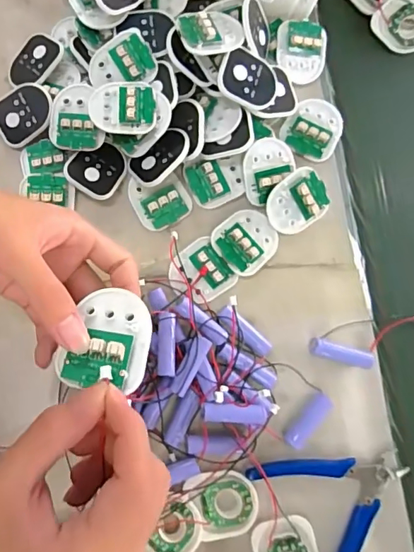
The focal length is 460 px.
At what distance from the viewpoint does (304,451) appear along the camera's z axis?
0.432 m

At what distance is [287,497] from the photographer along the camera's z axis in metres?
0.432

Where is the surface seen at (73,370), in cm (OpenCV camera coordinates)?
(-7.3, 4.8, 24.4)

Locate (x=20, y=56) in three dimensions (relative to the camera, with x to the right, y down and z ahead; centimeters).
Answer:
(-17.7, -21.0, 38.8)

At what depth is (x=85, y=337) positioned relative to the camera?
0.243 meters

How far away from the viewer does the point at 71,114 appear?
1.237ft

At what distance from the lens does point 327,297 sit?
1.479 feet

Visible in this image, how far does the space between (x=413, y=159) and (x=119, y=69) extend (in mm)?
517

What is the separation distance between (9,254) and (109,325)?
0.222 ft

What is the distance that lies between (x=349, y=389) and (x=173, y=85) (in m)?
0.299

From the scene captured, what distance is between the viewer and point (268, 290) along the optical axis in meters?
0.441

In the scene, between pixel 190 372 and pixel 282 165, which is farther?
pixel 282 165

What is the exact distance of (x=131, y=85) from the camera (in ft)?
1.243

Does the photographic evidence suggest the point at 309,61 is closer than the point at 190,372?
No

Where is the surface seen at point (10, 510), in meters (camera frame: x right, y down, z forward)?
(-0.090, 0.103, 0.205)

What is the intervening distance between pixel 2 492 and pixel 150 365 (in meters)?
0.193

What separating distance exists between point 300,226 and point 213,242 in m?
0.080

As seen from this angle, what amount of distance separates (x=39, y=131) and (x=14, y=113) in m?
0.030

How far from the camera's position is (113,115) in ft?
1.233

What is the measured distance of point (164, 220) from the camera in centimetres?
41.6

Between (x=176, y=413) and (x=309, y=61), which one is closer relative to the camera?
(x=176, y=413)
